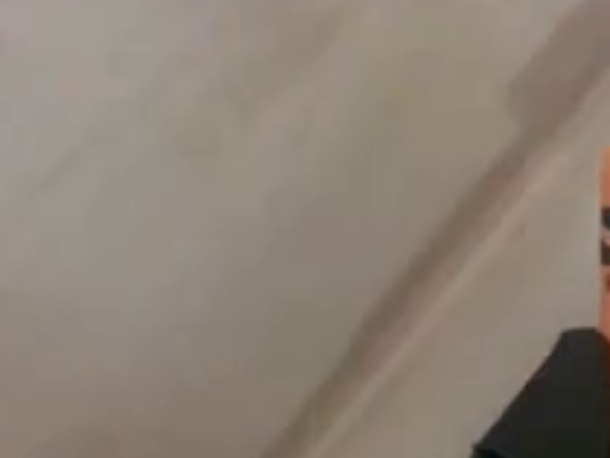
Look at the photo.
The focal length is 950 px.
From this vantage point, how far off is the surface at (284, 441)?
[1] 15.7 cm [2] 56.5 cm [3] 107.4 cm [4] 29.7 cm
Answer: 1
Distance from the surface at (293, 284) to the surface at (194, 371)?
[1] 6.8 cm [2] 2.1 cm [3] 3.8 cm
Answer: 2
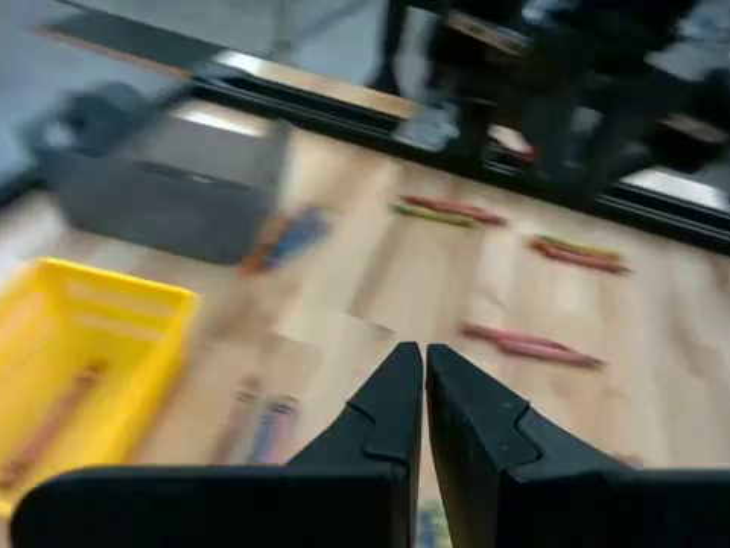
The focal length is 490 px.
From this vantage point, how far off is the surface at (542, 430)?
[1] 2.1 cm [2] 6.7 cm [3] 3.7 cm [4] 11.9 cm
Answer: 2
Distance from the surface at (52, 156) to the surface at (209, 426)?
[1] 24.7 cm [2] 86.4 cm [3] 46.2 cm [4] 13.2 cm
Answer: 1
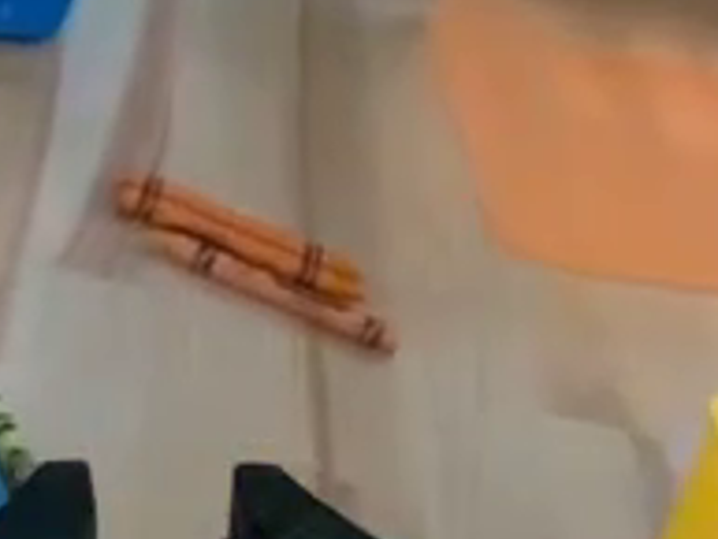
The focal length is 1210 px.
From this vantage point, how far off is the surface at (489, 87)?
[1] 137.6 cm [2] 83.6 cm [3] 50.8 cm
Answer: 3
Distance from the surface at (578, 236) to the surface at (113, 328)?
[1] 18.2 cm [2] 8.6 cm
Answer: 1
